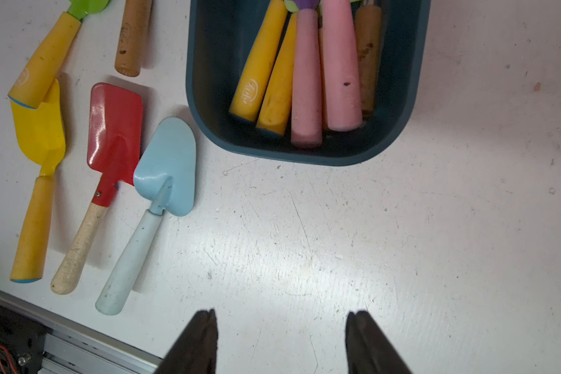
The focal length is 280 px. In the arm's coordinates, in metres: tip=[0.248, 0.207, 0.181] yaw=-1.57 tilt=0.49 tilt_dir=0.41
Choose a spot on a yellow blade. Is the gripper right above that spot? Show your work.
Yellow blade: pixel (39, 123)
Where the gripper would land: (327, 222)
Gap right in the picture: about -0.319 m
Gap up in the picture: about 0.092 m
Picture right, in the arm's axes = (cos(yaw), sin(yaw)) = (cos(-1.57), sin(-1.57)) = (0.001, -1.000)
Picture up, in the arm's axes = (-sin(yaw), cos(yaw)) = (1.000, 0.001)
Move = gap right * picture right + gap up * picture up = -0.319 * (0.001, -1.000) + 0.092 * (1.000, 0.001) = (0.092, 0.319) m
New position = tip + move = (0.248, 0.207) + (0.092, 0.319) = (0.340, 0.526) m
Length of the move = sqrt(0.092^2 + 0.319^2) = 0.332 m
Lined up (within 0.02 m)? 0.332 >= 0.02, so no
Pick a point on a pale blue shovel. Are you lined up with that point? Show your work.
Pale blue shovel: pixel (165, 170)
Where the gripper would land: (327, 222)
Gap right in the picture: about -0.165 m
Gap up in the picture: about 0.044 m
Picture right, in the arm's axes = (cos(yaw), sin(yaw)) = (cos(-1.57), sin(-1.57)) = (0.001, -1.000)
Picture up, in the arm's axes = (-sin(yaw), cos(yaw)) = (1.000, 0.001)
Move = gap right * picture right + gap up * picture up = -0.165 * (0.001, -1.000) + 0.044 * (1.000, 0.001) = (0.044, 0.165) m
New position = tip + move = (0.248, 0.207) + (0.044, 0.165) = (0.292, 0.372) m
Length of the move = sqrt(0.044^2 + 0.165^2) = 0.171 m
Lined up (within 0.02 m)? 0.171 >= 0.02, so no
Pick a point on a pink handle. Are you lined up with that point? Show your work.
Pink handle: pixel (341, 72)
Where the gripper would land: (327, 222)
Gap right in the picture: about 0.014 m
Gap up in the picture: about 0.112 m
Picture right, in the arm's axes = (cos(yaw), sin(yaw)) = (cos(-1.57), sin(-1.57)) = (0.001, -1.000)
Picture up, in the arm's axes = (-sin(yaw), cos(yaw)) = (1.000, 0.001)
Move = gap right * picture right + gap up * picture up = 0.014 * (0.001, -1.000) + 0.112 * (1.000, 0.001) = (0.112, -0.014) m
New position = tip + move = (0.248, 0.207) + (0.112, -0.014) = (0.360, 0.193) m
Length of the move = sqrt(0.112^2 + (-0.014)^2) = 0.113 m
Lined up (within 0.02 m)? 0.113 >= 0.02, so no
